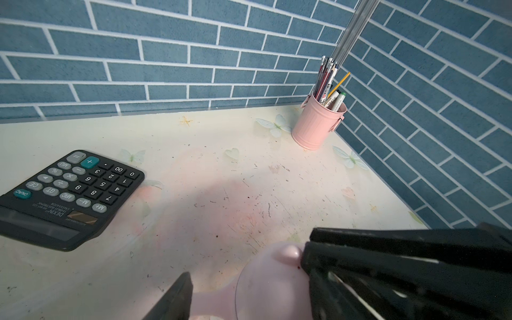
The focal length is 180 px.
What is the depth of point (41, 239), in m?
0.198
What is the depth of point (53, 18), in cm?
26.6
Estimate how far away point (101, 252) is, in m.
0.229
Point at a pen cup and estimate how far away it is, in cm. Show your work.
Position in the image: (319, 121)
Opposite edges: (309, 149), (324, 107)
Size in the image = √((324 - 309)² + (149 - 107)²) = 45 px
Actual size ≈ 11.2 cm
Distance = focal length × actual size / size in the image = 180 × 11.2 / 45 = 44.8 cm
